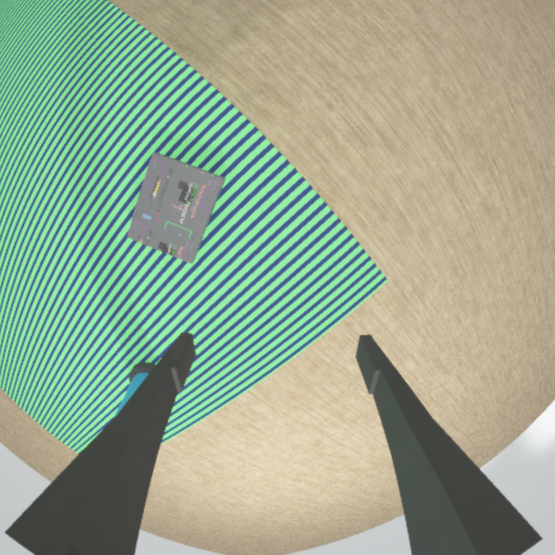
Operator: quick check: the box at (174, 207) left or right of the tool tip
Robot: Left
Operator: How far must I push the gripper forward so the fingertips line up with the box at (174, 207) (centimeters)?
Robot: 25.5 centimeters
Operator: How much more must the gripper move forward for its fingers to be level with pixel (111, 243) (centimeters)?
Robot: 26.8 centimeters
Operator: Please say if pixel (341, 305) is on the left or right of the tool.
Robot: Right
